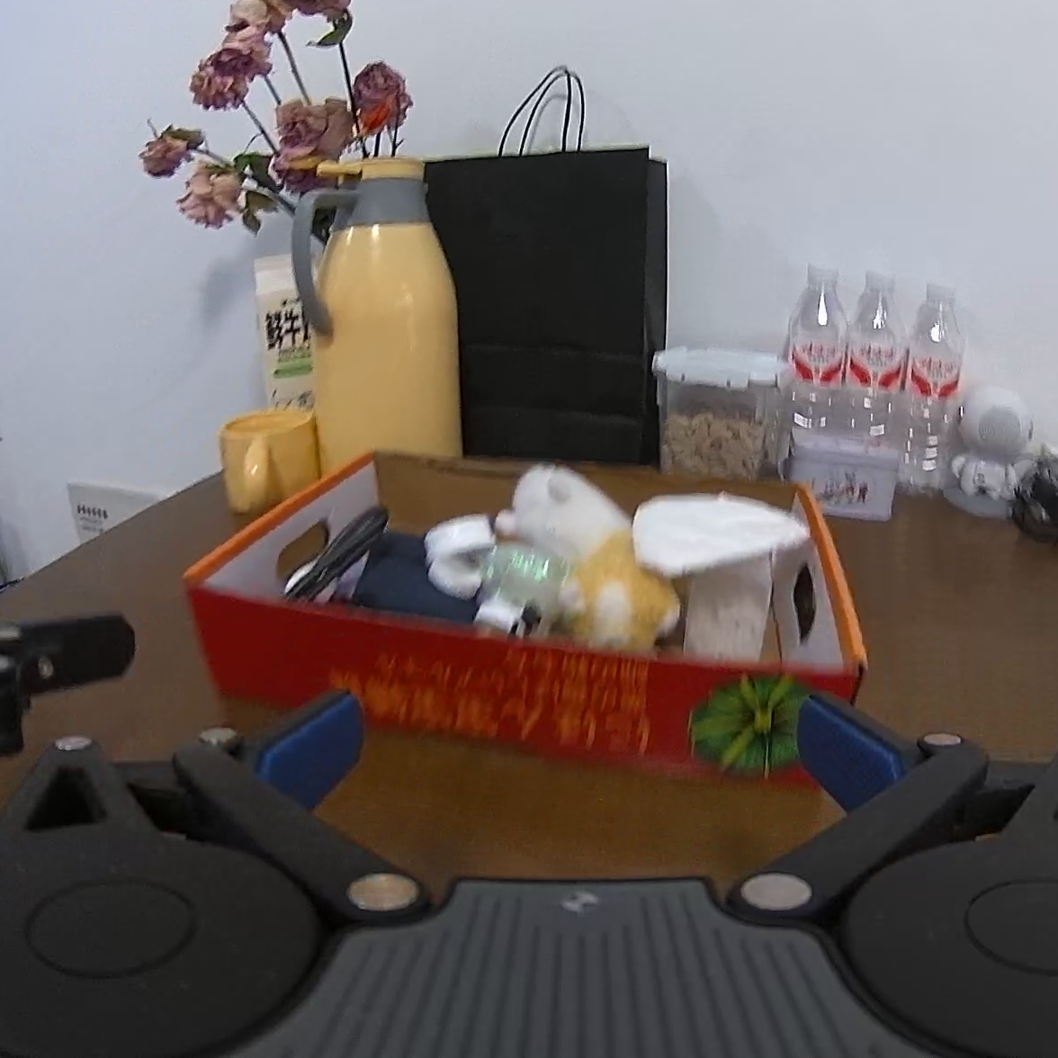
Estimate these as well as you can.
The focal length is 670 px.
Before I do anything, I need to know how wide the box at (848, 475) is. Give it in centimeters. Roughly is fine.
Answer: 7 centimetres, roughly.
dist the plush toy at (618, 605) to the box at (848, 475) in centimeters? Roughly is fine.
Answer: Around 36 centimetres, point to point.
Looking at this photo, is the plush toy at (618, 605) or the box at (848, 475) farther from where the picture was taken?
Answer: I think the box.
